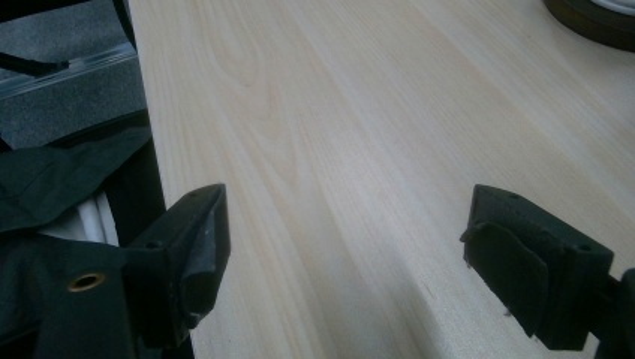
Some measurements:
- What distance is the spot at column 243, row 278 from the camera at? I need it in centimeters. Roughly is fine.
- 14 centimeters
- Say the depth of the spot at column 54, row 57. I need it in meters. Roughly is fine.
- 1.15 meters
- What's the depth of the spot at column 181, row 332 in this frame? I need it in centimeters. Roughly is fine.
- 7 centimeters
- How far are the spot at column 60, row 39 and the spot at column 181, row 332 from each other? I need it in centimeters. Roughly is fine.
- 156 centimeters
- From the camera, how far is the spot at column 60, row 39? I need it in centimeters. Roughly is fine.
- 120 centimeters
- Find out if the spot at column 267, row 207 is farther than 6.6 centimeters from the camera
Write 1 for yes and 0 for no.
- 1
